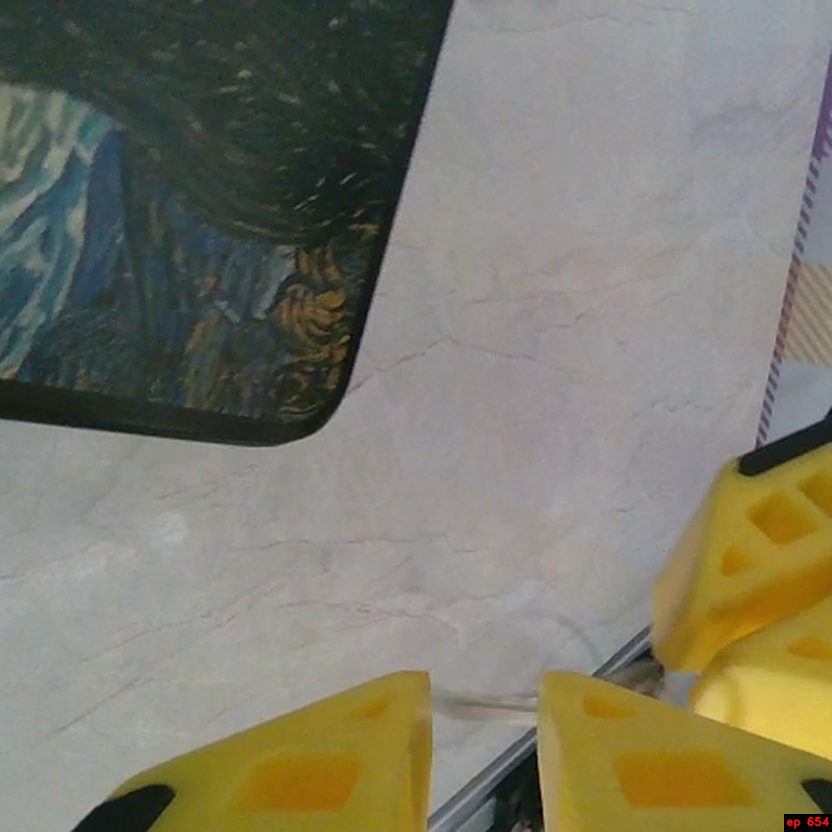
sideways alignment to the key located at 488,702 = right 4 mm
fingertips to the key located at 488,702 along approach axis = 199 mm
